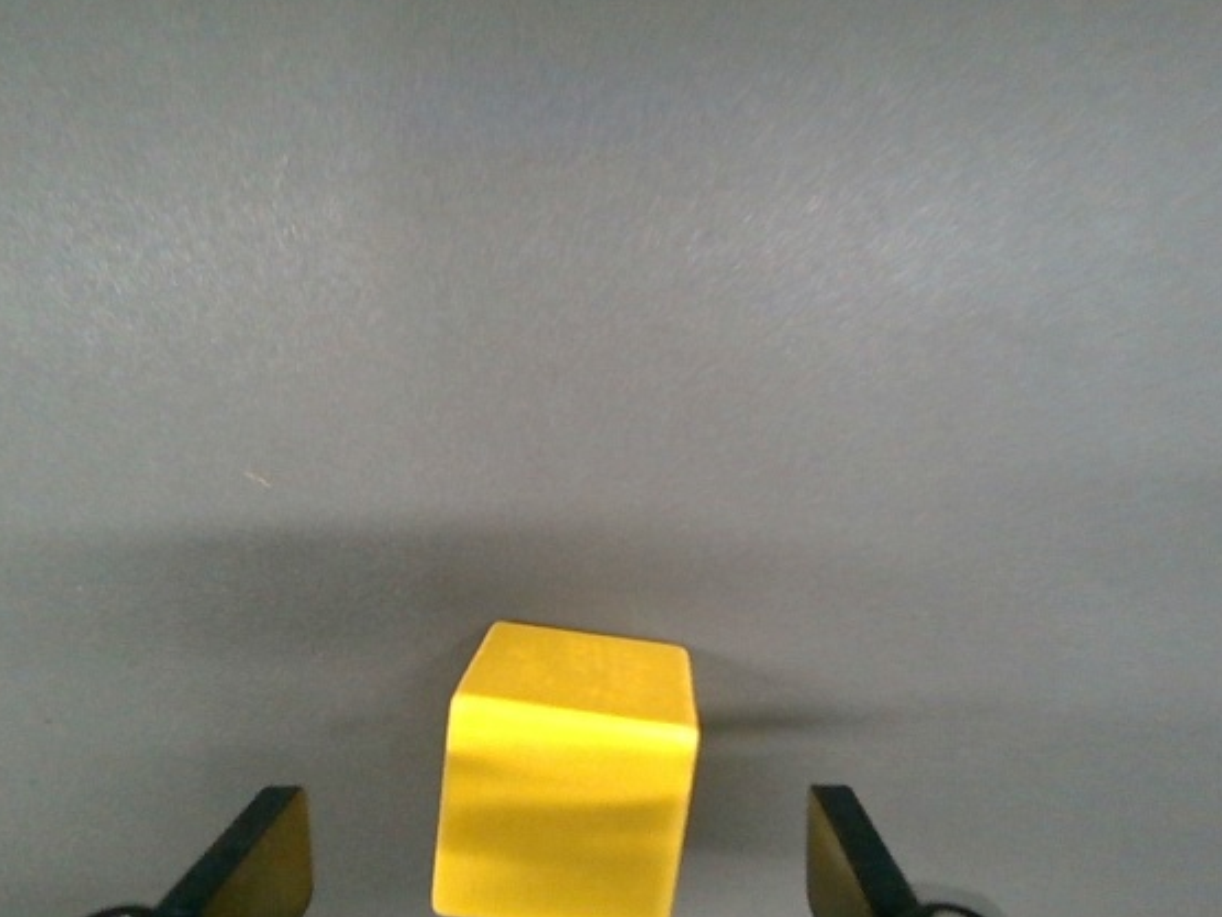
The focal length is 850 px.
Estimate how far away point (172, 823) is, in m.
0.23
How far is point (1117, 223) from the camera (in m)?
0.19
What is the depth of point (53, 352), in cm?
20.5
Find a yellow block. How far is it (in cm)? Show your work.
Pixel: (574, 726)
Edge pixels: (445, 765), (689, 798)
Apparent size = √((689 − 445)² + (798 − 765)²) = 246 px
Actual size ≈ 4.8 cm
Distance from the camera = focal length × actual size ÷ apparent size = 850 × 4.8 ÷ 246 = 16.6 cm
